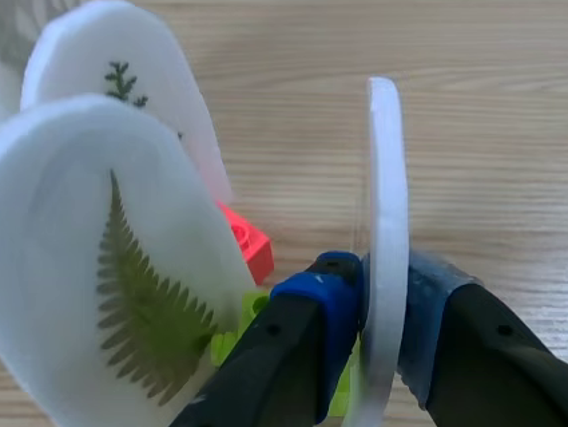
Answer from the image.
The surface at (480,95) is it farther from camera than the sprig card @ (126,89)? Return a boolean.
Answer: true
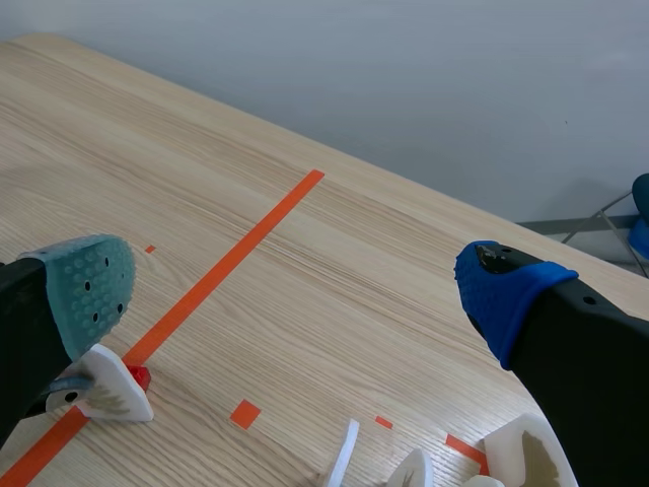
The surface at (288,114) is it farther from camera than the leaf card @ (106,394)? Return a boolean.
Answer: true
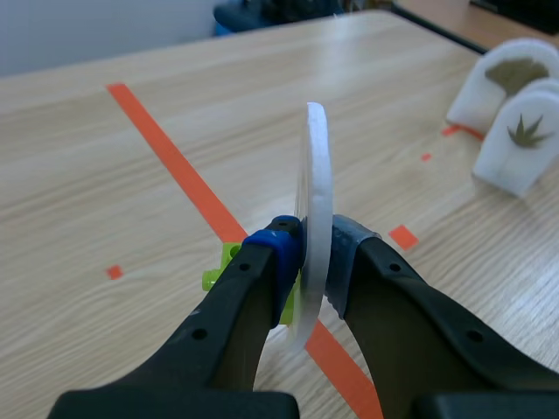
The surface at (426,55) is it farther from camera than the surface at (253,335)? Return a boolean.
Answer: true
